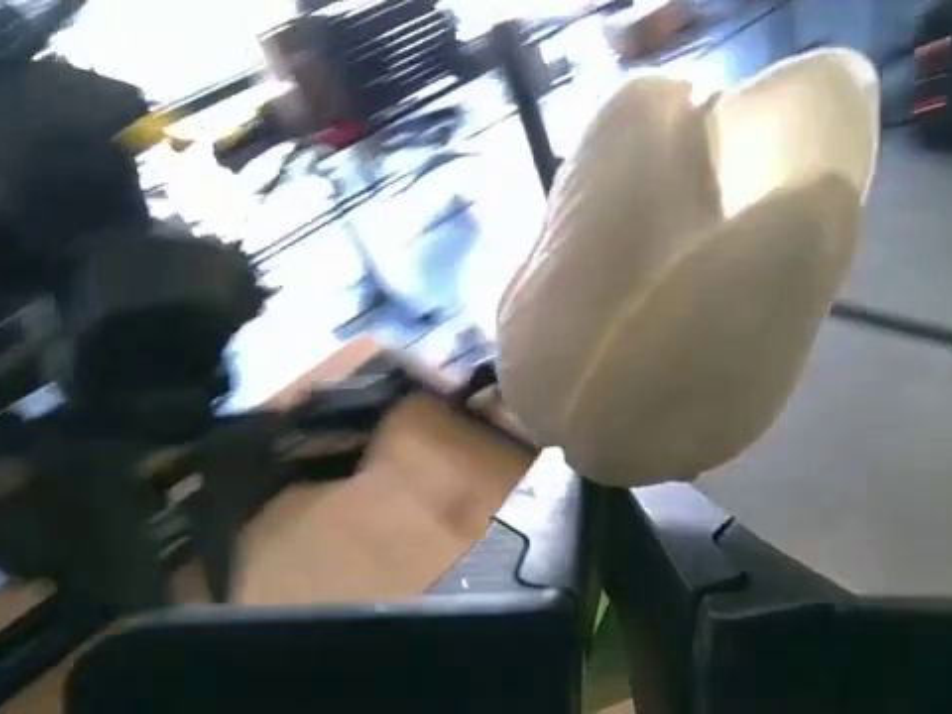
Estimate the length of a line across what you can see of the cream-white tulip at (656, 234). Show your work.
True span ≈ 3.6 cm
Edges: (554, 186), (825, 313)
Span in the image = √((825 − 554)² + (313 − 186)²) = 299 px
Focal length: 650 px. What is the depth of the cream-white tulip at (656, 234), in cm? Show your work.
Depth = focal length × true span ÷ span in the image = 650 × 3.6 ÷ 299 = 7.8 cm
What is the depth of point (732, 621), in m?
0.05
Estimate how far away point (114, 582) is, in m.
0.21
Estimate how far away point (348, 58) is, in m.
2.12
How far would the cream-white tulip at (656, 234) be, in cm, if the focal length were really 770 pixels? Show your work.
Depth = focal length × true span ÷ span in the image = 770 × 3.6 ÷ 299 = 9.3 cm
